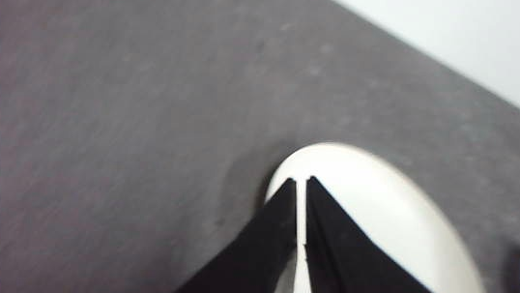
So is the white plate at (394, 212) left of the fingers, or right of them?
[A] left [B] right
[B]
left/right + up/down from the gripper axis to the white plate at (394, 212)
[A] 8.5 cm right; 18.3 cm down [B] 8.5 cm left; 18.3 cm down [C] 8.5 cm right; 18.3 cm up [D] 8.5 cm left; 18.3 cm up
[A]
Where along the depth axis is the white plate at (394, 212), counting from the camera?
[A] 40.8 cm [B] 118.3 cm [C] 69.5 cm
[A]
